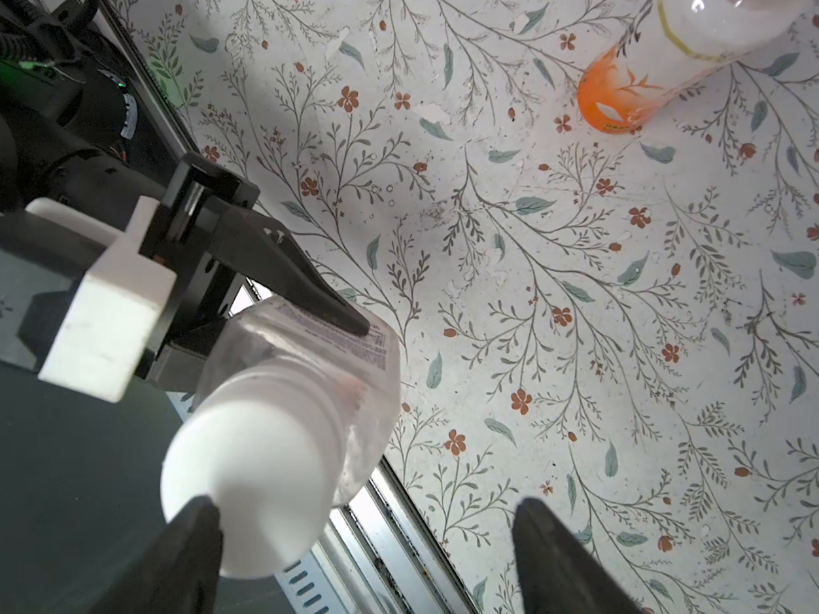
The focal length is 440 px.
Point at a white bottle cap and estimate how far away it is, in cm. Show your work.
Location: (256, 446)
Edge pixels: (198, 407), (321, 530)
Apparent span = √((321 - 198)² + (530 - 407)²) = 174 px
Real span ≈ 3.7 cm
Depth = focal length · real span / apparent span = 440 · 3.7 / 174 = 9.4 cm
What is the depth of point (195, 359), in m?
0.19
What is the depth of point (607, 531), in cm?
35.9
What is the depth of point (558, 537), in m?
0.08
